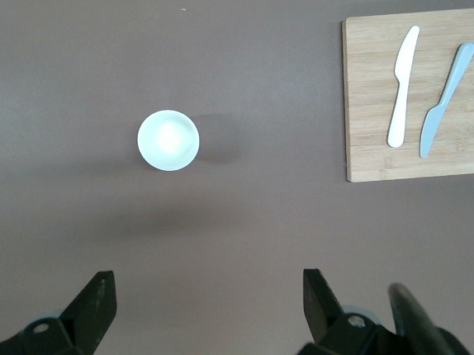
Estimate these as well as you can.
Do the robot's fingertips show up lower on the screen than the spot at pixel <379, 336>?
nope
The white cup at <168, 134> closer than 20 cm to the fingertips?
nope
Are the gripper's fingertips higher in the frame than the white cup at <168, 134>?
nope
